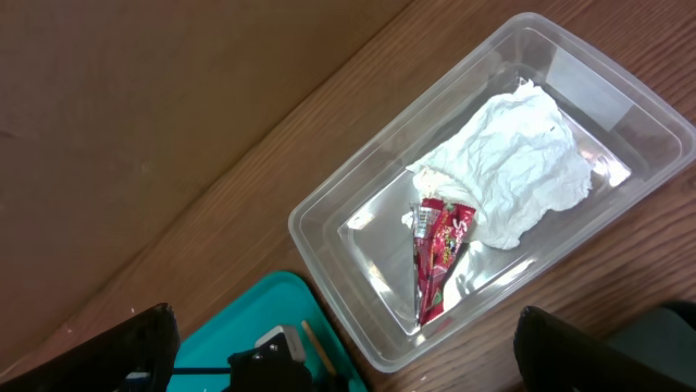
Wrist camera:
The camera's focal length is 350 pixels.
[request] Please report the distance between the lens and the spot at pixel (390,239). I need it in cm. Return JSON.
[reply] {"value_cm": 43.8}
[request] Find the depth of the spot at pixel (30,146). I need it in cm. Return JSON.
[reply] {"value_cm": 36.4}
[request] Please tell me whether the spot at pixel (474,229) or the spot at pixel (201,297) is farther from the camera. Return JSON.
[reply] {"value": "spot at pixel (201,297)"}
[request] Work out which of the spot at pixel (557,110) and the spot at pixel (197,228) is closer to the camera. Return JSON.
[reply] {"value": "spot at pixel (557,110)"}
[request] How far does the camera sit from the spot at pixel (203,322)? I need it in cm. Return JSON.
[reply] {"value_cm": 52.8}
